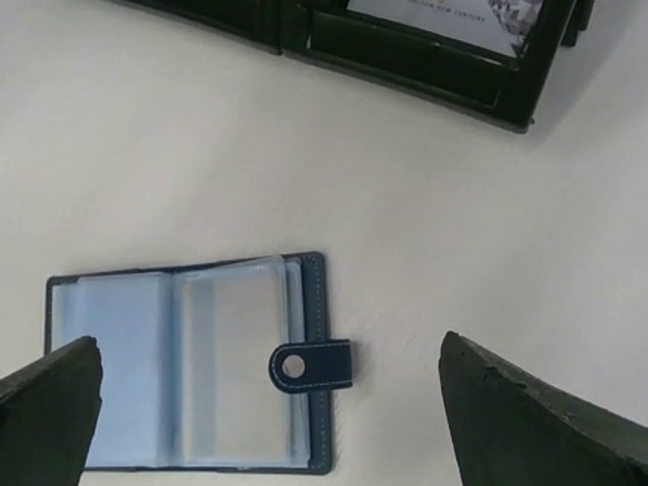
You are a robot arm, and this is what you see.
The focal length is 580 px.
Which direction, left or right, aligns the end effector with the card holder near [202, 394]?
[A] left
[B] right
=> A
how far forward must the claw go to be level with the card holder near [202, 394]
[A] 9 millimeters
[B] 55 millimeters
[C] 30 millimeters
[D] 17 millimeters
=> B
